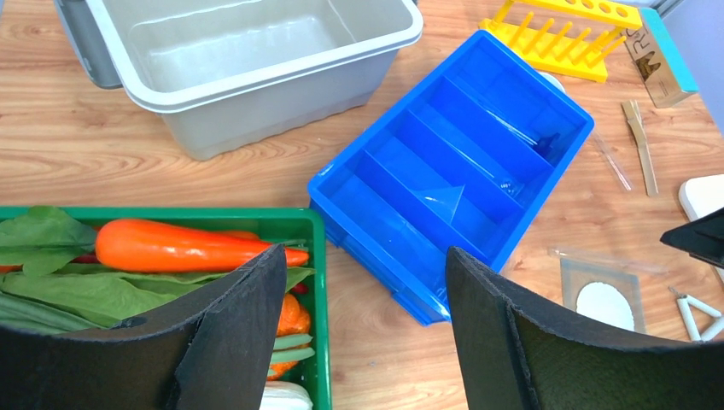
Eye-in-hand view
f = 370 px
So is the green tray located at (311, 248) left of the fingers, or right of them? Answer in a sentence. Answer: Measured against the claw, the green tray located at (311, 248) lies left.
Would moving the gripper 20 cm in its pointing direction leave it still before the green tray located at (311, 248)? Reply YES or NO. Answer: NO
